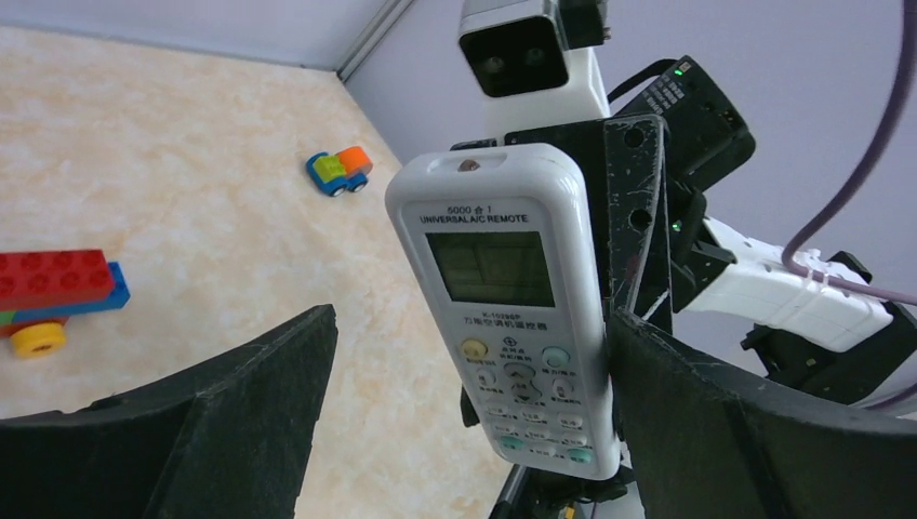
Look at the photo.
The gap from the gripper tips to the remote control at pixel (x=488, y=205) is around 48 mm.
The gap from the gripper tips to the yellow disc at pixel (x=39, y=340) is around 331 mm.
